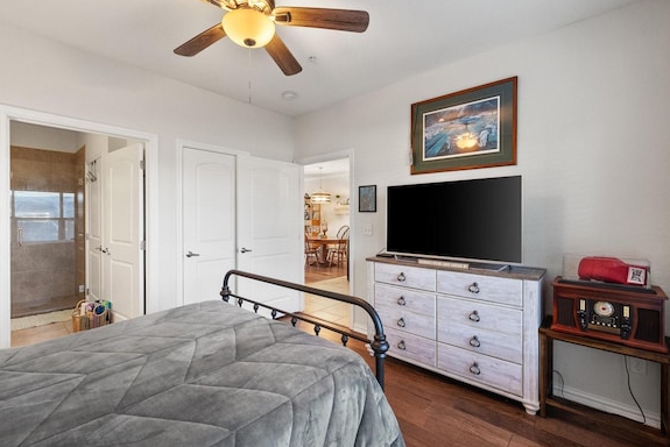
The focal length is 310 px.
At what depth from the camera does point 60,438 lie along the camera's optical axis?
77 cm

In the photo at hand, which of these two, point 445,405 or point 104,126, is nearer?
point 445,405

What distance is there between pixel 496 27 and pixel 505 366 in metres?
2.36

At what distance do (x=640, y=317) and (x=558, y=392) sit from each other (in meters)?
0.86

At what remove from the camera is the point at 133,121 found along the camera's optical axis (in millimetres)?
2759

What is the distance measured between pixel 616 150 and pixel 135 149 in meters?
3.90

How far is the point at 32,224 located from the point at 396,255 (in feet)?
15.9

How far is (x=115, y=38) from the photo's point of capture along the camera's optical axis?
232 centimetres

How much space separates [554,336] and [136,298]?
11.2 ft

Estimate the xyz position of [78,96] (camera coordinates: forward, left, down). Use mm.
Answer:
(2450, 2070, -1032)

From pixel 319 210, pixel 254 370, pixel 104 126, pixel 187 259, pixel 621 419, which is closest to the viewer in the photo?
pixel 254 370

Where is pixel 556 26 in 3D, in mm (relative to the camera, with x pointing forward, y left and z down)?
(2168, -1558, -1392)

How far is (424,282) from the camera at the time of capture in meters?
2.46

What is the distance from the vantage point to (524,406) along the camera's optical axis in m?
2.03

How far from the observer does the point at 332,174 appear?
29.0 ft

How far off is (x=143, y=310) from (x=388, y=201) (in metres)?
2.53

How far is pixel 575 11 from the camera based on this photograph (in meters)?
2.01

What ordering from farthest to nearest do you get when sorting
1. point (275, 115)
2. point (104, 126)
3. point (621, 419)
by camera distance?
point (275, 115) → point (104, 126) → point (621, 419)

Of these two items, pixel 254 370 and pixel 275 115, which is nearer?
pixel 254 370

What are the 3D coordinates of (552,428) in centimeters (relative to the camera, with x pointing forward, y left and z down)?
(188, -132, 125)

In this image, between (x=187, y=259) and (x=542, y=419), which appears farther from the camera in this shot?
(x=187, y=259)

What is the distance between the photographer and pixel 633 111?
195 cm

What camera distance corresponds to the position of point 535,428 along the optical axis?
1.88 metres
